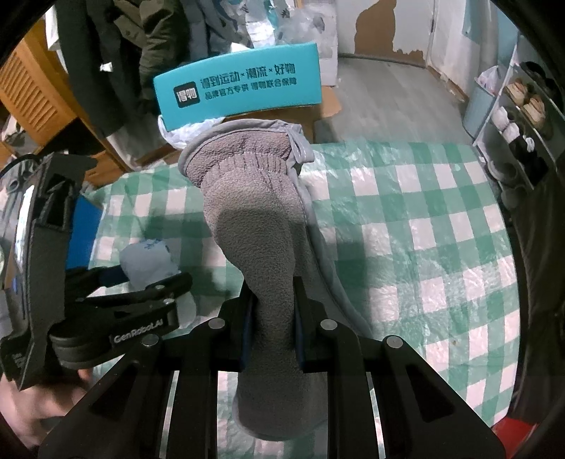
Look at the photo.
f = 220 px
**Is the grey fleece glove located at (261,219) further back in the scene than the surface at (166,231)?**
No.

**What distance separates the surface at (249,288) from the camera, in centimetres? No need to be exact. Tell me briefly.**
Along the camera's viewing axis, the surface at (249,288) is 10 cm out.

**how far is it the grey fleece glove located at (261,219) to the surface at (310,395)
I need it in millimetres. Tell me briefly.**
The grey fleece glove located at (261,219) and the surface at (310,395) are 102 mm apart.

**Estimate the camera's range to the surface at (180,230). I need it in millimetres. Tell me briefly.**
The depth of the surface at (180,230) is 252 mm.

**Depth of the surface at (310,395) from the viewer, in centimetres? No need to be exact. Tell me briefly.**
In camera coordinates, the surface at (310,395) has a depth of 9 cm.

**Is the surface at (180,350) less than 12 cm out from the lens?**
Yes.

